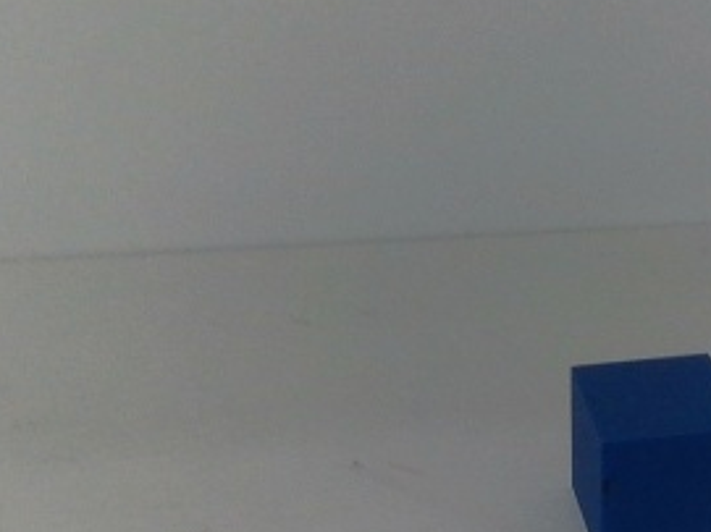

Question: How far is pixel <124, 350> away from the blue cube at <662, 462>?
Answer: approx 28.2 centimeters

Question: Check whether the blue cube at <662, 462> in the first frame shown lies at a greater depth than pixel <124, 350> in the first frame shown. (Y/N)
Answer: N

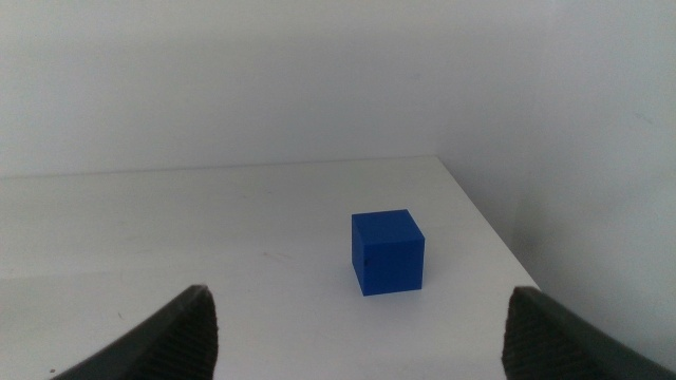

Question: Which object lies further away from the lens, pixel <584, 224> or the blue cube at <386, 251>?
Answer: The more distant is pixel <584, 224>.

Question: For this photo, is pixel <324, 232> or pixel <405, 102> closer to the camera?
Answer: That would be pixel <324, 232>.

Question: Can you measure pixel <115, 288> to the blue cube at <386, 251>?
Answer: approx 23.4 centimeters

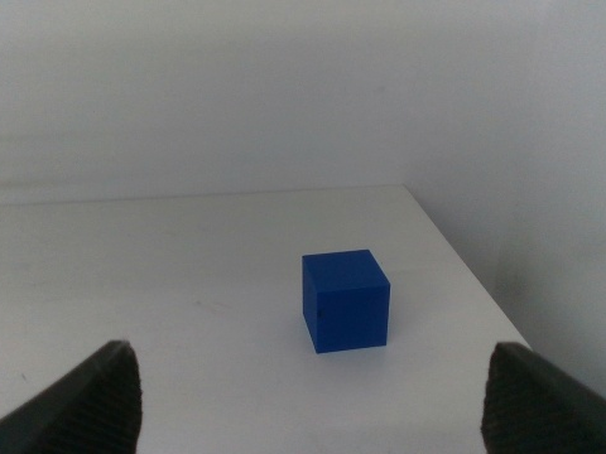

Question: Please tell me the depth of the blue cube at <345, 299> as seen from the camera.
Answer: Estimated at 38.1 centimeters.

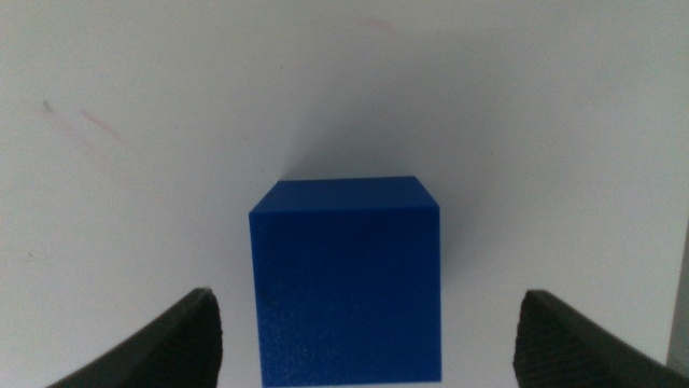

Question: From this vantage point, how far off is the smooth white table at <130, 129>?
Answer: Estimated at 17.5 centimeters.

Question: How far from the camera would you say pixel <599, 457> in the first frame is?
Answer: It's roughly 37.3 centimeters from the lens.

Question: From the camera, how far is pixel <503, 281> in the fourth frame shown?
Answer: Around 18.3 centimeters.

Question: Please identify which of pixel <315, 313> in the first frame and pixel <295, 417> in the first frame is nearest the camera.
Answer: Pixel <295, 417> in the first frame is closest.

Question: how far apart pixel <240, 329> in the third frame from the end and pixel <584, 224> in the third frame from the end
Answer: About 41.6 centimeters.

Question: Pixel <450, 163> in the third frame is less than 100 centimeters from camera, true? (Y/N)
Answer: Y

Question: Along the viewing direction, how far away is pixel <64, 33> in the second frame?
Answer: 56.4 centimeters from the camera.

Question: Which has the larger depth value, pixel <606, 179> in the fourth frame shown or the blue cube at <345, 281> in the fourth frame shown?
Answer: Pixel <606, 179> in the fourth frame shown is further away.

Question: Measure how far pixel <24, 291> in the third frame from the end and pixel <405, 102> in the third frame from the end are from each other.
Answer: approx 47.4 centimeters

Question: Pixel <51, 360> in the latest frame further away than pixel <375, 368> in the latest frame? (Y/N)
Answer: Y

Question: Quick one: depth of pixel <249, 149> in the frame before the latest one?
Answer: Depth: 64.0 centimeters.

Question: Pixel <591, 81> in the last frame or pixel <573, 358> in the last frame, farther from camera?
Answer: Pixel <591, 81> in the last frame lies farther out.

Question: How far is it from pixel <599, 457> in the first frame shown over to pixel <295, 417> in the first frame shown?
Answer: They're about 16.3 centimeters apart.

